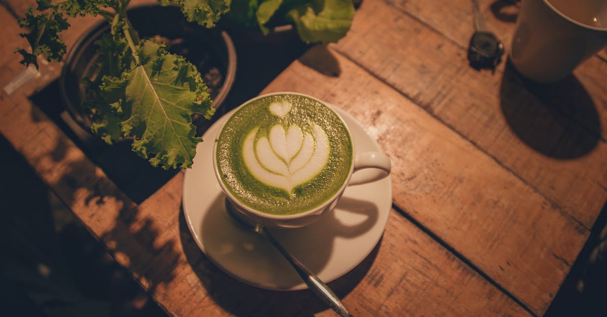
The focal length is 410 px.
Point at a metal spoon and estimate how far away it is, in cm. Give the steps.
Position in the image: (293, 261)
Edge pixels: (225, 201), (349, 314)
Apparent span = √((349 - 225)² + (314 - 201)²) = 168 px
True span ≈ 11.3 cm
Depth = focal length · true span / apparent span = 410 · 11.3 / 168 = 27.6 cm
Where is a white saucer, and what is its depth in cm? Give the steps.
Position in the image: (303, 243)
Edge pixels: (187, 221), (383, 226)
Apparent span = √((383 - 187)² + (226 - 221)²) = 196 px
True span ≈ 14.4 cm
Depth = focal length · true span / apparent span = 410 · 14.4 / 196 = 30.1 cm
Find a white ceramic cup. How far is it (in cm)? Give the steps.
Position in the image: (355, 176)
Edge pixels: (225, 196), (391, 166)
Apparent span = √((391 - 225)² + (196 - 166)²) = 169 px
True span ≈ 11.0 cm
Depth = focal length · true span / apparent span = 410 · 11.0 / 169 = 26.7 cm
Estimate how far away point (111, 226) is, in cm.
31.9
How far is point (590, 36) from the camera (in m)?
0.313
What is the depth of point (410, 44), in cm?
39.8
